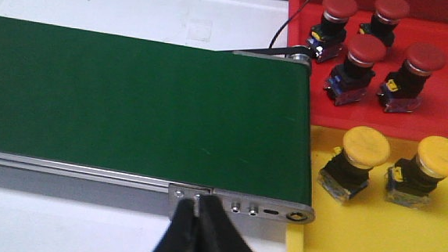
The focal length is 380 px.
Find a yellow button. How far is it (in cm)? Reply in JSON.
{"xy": [367, 147], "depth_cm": 31.4}
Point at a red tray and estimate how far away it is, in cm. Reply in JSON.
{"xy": [426, 25], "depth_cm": 52.4}
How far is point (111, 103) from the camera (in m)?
0.338
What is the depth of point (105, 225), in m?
0.346
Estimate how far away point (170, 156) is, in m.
0.310
